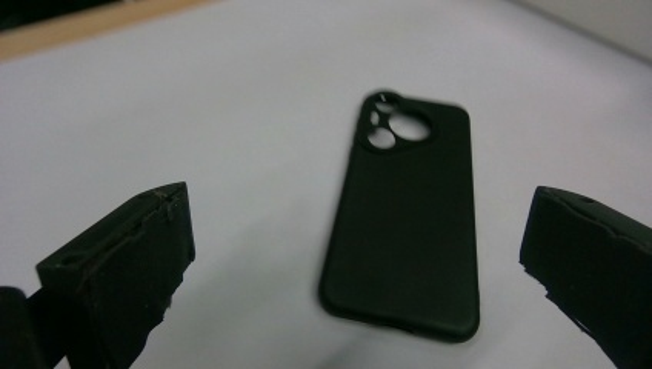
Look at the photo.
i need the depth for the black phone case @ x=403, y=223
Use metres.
Somewhere near 0.184 m.

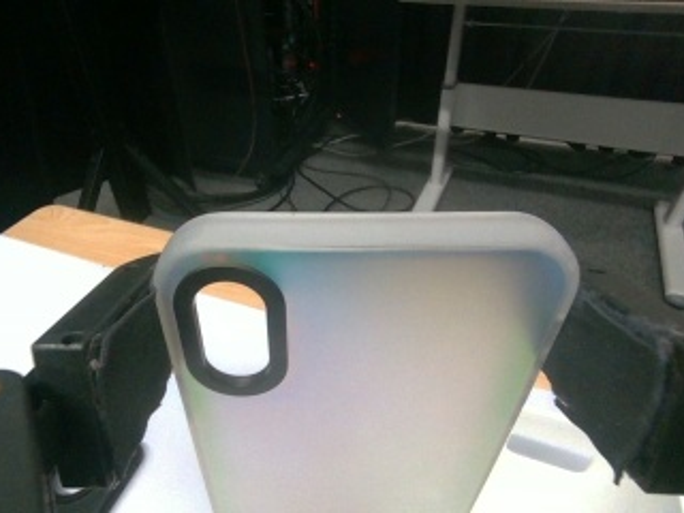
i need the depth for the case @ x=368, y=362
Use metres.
Somewhere near 0.080 m.

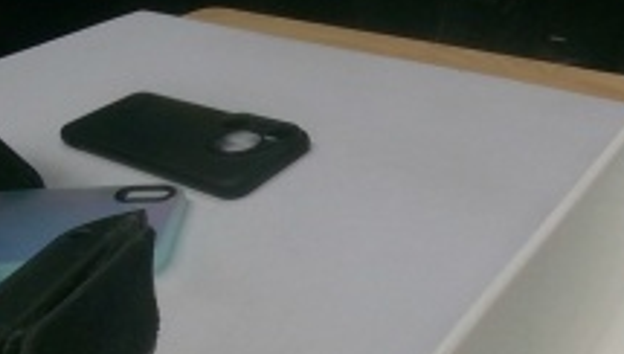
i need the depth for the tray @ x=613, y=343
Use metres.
Somewhere near 0.231 m.

